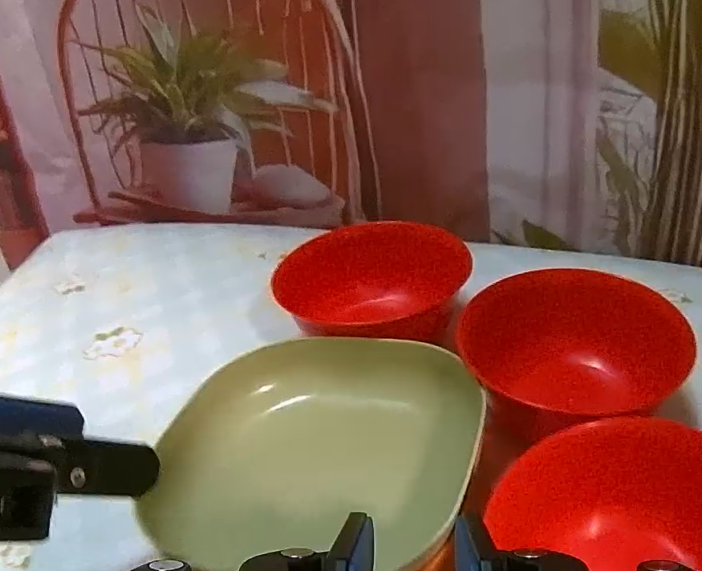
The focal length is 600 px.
Pixel 226,31 is farther from the camera than pixel 300,506 by 28.5 centimeters.
Of pixel 75,214 and pixel 688,147, the more remote from the camera is pixel 75,214.
Pixel 211,167 lies at a distance from pixel 226,31 of about 15.6 centimeters.
Seen from the camera, of pixel 211,167 and pixel 298,282 the further one is pixel 211,167.
The distance between the lens and pixel 86,170 is 74.1 centimeters.
distance from pixel 300,506 to pixel 86,170 is roughly 64.2 centimeters
